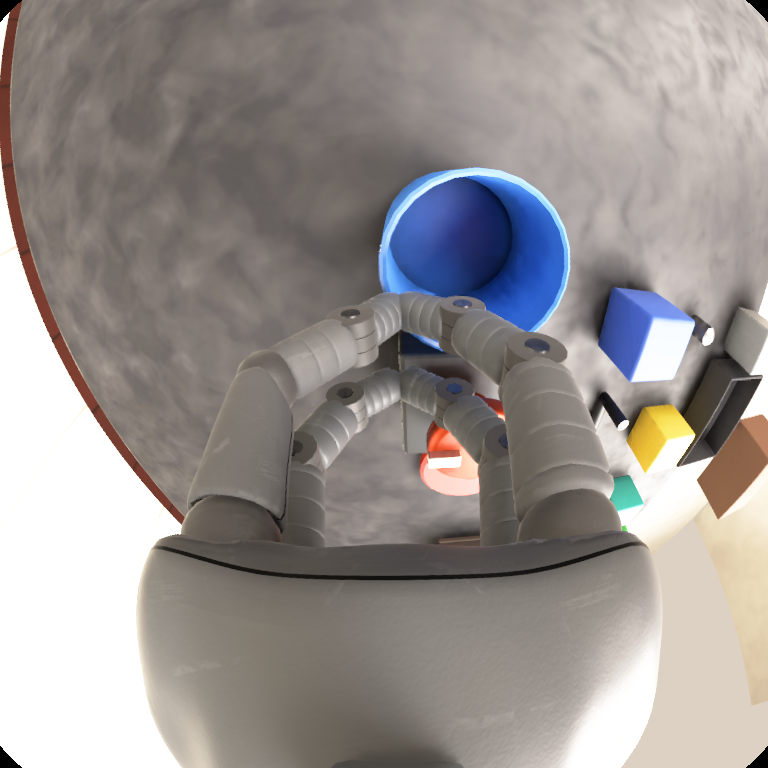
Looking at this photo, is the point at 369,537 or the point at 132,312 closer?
the point at 132,312

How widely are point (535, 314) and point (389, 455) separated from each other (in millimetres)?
194

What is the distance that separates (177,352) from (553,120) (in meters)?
0.314

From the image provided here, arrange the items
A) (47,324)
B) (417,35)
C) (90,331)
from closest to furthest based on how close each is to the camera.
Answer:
(417,35) < (90,331) < (47,324)

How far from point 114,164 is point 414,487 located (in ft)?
1.287

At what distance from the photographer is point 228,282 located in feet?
0.622

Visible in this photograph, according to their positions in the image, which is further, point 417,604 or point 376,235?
point 376,235

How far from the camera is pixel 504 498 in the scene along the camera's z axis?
8.3 centimetres

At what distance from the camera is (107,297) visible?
19.0 cm

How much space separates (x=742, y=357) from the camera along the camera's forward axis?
16.7 cm

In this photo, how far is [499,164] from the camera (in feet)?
0.466

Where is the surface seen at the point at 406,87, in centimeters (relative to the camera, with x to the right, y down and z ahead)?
(1.2, -15.9, 11.8)

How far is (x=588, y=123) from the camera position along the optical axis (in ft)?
0.381

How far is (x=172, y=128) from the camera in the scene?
0.398 ft

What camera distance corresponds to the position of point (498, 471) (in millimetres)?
91

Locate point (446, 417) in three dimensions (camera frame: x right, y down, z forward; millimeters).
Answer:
(24, 13, 121)

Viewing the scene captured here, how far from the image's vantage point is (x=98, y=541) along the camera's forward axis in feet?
0.775

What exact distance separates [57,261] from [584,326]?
1.485 feet

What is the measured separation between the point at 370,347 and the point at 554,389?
60 millimetres

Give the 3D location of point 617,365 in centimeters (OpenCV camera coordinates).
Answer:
(16.4, -1.3, 18.2)

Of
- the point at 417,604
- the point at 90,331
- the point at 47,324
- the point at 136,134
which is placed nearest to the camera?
the point at 417,604

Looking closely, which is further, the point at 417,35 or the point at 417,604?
the point at 417,35

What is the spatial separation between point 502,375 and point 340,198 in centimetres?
14.0
